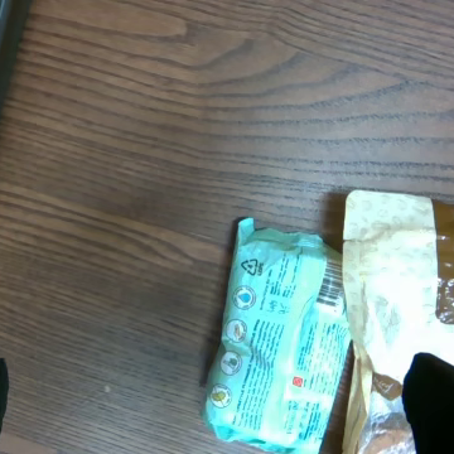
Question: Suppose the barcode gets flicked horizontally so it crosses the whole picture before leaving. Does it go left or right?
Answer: Left.

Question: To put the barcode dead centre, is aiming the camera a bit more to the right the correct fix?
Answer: Yes.

